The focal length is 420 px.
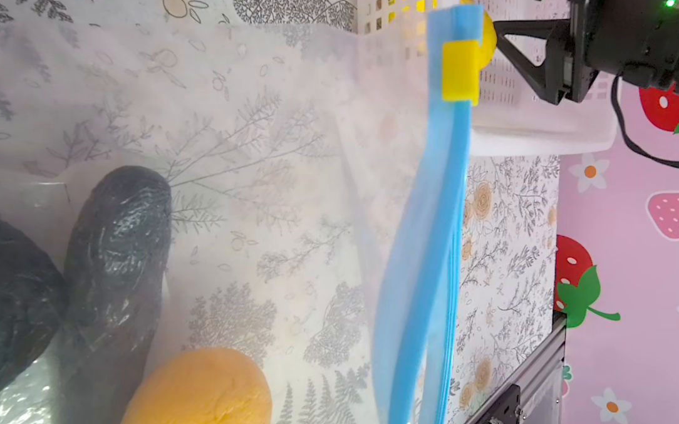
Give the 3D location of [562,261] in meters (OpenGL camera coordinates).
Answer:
(0.392, -0.082, -0.684)

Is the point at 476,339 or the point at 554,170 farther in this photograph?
the point at 554,170

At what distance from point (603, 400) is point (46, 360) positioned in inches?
31.05

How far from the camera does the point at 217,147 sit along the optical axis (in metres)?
0.24

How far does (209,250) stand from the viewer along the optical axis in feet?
0.81

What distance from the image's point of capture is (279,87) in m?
0.27

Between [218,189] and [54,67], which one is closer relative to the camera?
[54,67]

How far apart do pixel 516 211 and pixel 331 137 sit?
32.2 cm

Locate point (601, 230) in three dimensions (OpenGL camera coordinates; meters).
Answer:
(0.427, -0.028, -0.629)

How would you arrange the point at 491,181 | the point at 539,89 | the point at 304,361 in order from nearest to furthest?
the point at 304,361 < the point at 539,89 < the point at 491,181

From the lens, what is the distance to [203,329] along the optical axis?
0.25 m

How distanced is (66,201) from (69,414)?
0.290 ft

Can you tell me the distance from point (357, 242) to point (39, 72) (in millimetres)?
203

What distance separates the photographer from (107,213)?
6.95 inches

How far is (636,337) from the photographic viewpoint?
24.15 inches

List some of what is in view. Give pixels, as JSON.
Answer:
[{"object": "small yellow slider", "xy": [460, 70]}]

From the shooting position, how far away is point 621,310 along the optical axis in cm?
62.4

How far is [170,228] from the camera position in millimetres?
228
